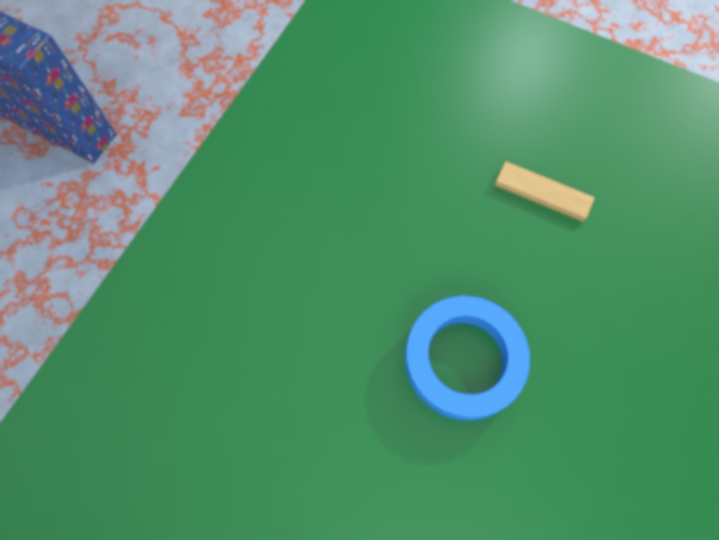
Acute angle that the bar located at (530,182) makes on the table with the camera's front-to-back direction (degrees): 64
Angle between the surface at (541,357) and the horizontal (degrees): 0
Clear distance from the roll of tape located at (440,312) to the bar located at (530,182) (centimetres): 13.7
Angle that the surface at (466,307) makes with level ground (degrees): 0
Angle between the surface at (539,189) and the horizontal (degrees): 1
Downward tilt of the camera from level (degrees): 69
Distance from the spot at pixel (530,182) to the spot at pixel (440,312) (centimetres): 18.6
